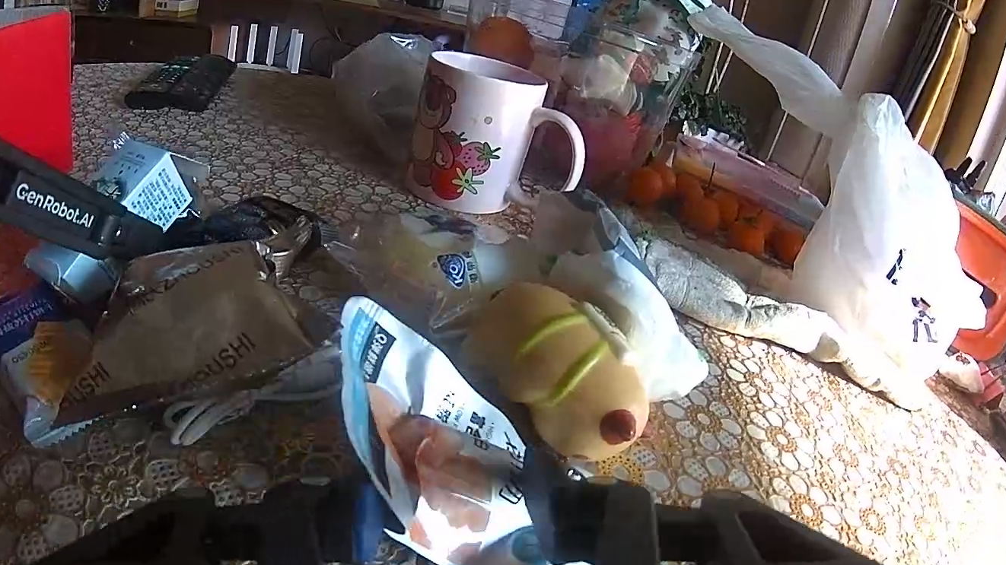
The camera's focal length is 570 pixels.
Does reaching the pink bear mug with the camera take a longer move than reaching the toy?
yes

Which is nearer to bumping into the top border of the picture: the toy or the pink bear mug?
the pink bear mug

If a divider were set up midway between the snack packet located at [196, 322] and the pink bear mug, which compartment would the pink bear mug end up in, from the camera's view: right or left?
right

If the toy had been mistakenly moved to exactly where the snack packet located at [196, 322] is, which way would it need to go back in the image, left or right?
right

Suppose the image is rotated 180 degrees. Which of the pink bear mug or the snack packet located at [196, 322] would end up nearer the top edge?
the snack packet

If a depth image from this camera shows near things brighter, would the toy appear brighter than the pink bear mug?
yes

